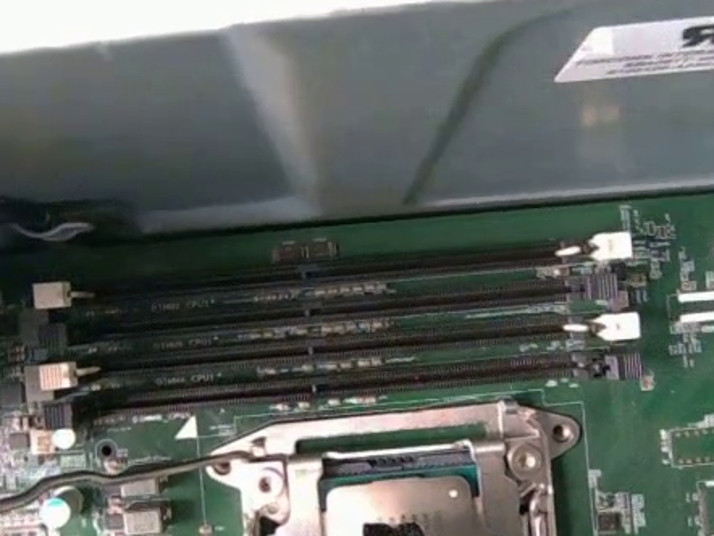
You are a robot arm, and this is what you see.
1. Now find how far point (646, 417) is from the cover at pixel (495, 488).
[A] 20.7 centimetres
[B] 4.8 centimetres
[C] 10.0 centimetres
B
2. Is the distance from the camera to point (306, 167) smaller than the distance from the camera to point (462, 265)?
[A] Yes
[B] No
A
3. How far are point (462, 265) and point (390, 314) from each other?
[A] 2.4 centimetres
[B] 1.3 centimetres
A
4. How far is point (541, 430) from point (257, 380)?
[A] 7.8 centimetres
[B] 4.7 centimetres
A
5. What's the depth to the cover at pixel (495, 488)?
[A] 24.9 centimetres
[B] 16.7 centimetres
B
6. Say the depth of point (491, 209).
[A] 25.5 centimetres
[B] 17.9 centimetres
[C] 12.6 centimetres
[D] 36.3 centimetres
B
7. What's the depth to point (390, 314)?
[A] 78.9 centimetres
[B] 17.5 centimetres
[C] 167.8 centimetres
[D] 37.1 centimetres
B
